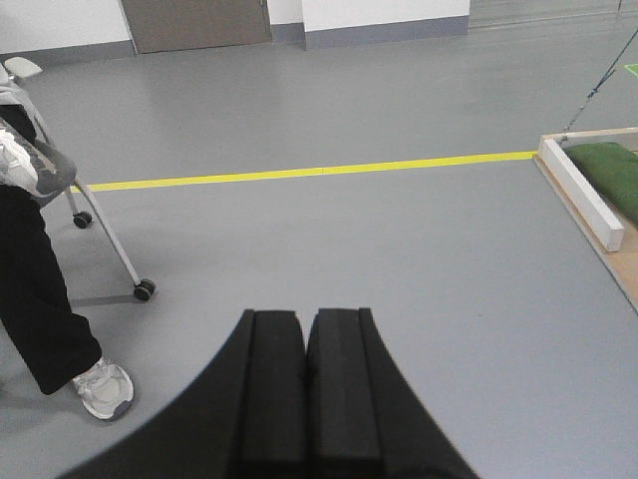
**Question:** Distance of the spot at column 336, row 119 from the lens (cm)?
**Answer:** 223.3 cm.

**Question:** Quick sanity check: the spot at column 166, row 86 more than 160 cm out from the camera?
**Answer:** Yes.

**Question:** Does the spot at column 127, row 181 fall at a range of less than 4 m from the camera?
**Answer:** Yes.

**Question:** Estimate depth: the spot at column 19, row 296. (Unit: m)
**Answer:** 0.985 m.

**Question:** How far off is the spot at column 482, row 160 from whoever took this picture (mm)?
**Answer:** 1812 mm.

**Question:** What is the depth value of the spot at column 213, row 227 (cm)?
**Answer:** 167.2 cm.

